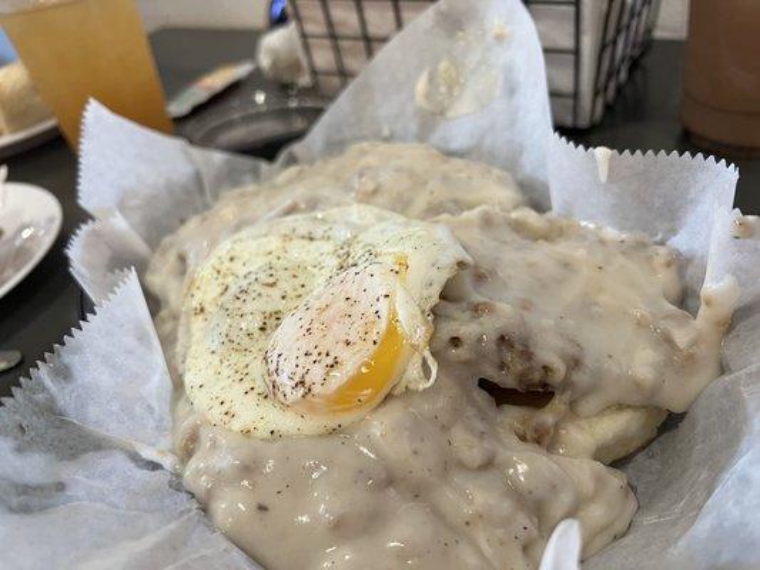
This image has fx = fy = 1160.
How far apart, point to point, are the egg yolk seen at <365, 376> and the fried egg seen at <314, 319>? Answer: The estimated distance from the fried egg seen at <314, 319> to the egg yolk seen at <365, 376> is 1.1 inches.
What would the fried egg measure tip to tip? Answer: The longest side of the fried egg is approximately 3.8 inches.
